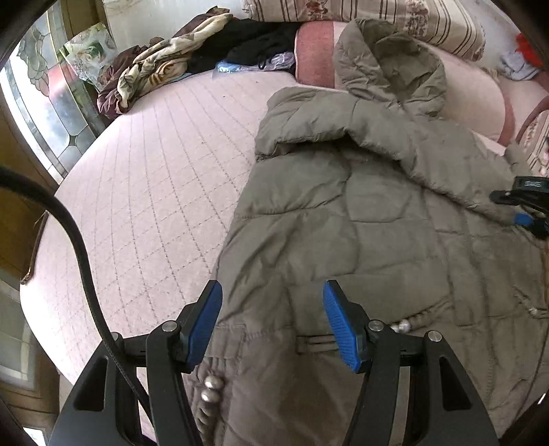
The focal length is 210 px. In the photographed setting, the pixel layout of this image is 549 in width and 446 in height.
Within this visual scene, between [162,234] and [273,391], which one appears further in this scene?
[162,234]

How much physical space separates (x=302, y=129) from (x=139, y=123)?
0.427m

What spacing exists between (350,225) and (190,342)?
0.151m

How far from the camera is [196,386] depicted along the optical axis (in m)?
0.099

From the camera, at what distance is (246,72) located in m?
0.472

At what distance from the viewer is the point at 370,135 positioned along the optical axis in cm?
20.1

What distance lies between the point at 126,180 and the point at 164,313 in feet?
0.774

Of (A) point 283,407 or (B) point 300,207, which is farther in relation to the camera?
(B) point 300,207

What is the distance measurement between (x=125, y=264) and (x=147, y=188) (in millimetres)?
118

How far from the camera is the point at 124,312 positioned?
161 mm

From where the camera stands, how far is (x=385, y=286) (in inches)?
5.43

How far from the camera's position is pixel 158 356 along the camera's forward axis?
5.5 centimetres

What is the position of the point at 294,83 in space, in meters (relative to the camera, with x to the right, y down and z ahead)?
(0.056, -0.388, 0.462)

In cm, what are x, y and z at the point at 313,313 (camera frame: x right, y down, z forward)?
(2.7, 5.7, 13.3)

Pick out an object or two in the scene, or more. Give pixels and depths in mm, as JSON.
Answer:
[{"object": "pink quilted bed", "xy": [154, 171], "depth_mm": 278}, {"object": "grey-green padded coat", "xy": [360, 223], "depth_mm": 174}]

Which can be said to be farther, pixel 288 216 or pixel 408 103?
pixel 408 103

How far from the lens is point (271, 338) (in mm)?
118

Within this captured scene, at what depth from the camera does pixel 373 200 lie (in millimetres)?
185
